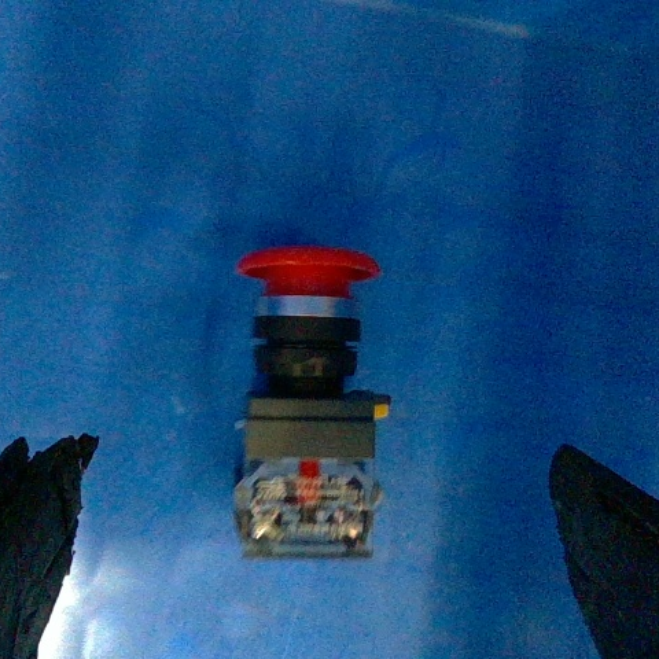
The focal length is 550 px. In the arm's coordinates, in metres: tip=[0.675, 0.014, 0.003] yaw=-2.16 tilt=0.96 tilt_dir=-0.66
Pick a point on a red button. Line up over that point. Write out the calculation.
Red button: pixel (305, 398)
Going straight down, the gripper lands at: (276, 498)
Error right in the image ≈ 0.007 m
Error up in the image ≈ 0.027 m
Image right, in the arm's axes = (cos(yaw), sin(yaw)) = (cos(-2.16), sin(-2.16)) = (-0.556, -0.831)
Image up, in the arm's axes = (-sin(yaw), cos(yaw)) = (0.831, -0.556)
Move = error right × image right + error up × image up = 0.007 × (-0.556, -0.831) + 0.027 × (0.831, -0.556) = (0.019, -0.021) m
Target = tip + move = (0.675, 0.014) + (0.019, -0.021) = (0.694, -0.007) m
Length of the move = √(0.019² + (-0.021)²) = 0.028 m
Lined up to begin with (within 0.02 m)? 0.028 ≥ 0.02, so no
